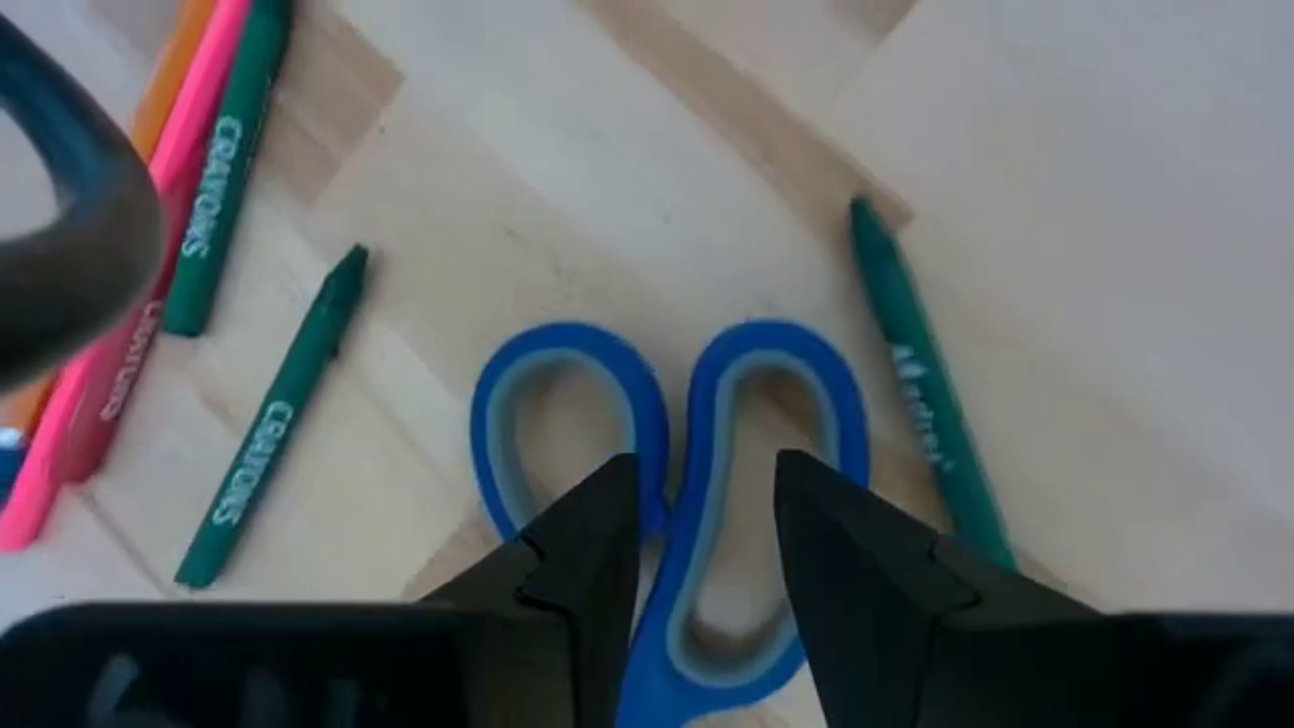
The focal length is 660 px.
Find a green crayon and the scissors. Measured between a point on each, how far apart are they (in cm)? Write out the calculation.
Green crayon: pixel (316, 342), depth ≈ 14.1 cm
Scissors: pixel (680, 686), depth ≈ 12.1 cm
Offset in the image plane ≈ 10.1 cm
Depth offset = 14.1 - 12.1 = 2.0 cm
Straight-line distance = √(offset in the image plane² + depth offset²) = √(10.1² + 2.0²) = 10.3 cm
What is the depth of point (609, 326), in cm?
13.2
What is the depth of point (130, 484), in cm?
15.9
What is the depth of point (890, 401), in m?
0.12
